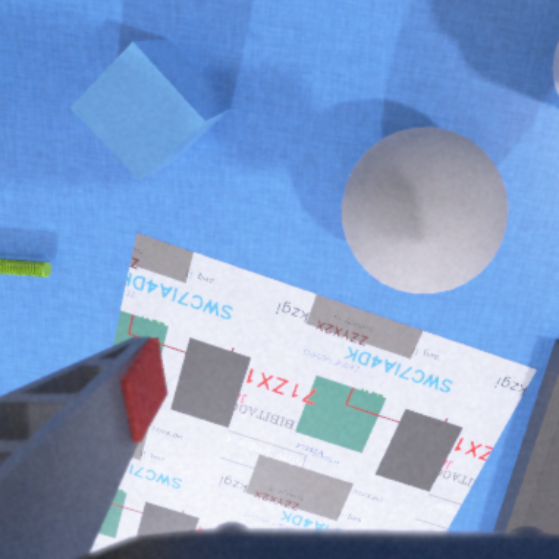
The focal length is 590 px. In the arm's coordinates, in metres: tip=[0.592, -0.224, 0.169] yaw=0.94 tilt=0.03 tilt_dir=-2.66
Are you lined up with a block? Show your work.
Block: pixel (150, 106)
Where the gripper would land: (386, 249)
Error right in the image ~ -0.091 m
Error up in the image ~ 0.046 m
Image right, in the arm's axes = (cos(yaw), sin(yaw)) = (cos(0.94), sin(0.94)) = (0.590, 0.808)
Image up, in the arm's axes = (-sin(yaw), cos(yaw)) = (-0.808, 0.590)
Move = error right * image right + error up * image up = -0.091 * (0.590, 0.808) + 0.046 * (-0.808, 0.590) = (-0.091, -0.046) m
Goal = tip + move = (0.592, -0.224) + (-0.091, -0.046) = (0.501, -0.270) m
Length of the move = sqrt((-0.091)**2 + (-0.046)**2) = 0.102 m
Lined up (within 0.02 m)? 0.102 >= 0.02, so no
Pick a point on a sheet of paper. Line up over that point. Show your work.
Sheet of paper: pixel (298, 408)
Where the gripper would land: (386, 249)
Error right in the image ~ -0.047 m
Error up in the image ~ -0.116 m
Image right, in the arm's axes = (cos(yaw), sin(yaw)) = (cos(0.94), sin(0.94)) = (0.590, 0.808)
Image up, in the arm's axes = (-sin(yaw), cos(yaw)) = (-0.808, 0.590)
Move = error right * image right + error up * image up = -0.047 * (0.590, 0.808) + (-0.116) * (-0.808, 0.590) = (0.066, -0.106) m
Goal = tip + move = (0.592, -0.224) + (0.066, -0.106) = (0.658, -0.330) m
Length of the move = sqrt(0.066**2 + (-0.106)**2) = 0.125 m
Lined up already (within 0.02 m)? 0.125 >= 0.02, so no
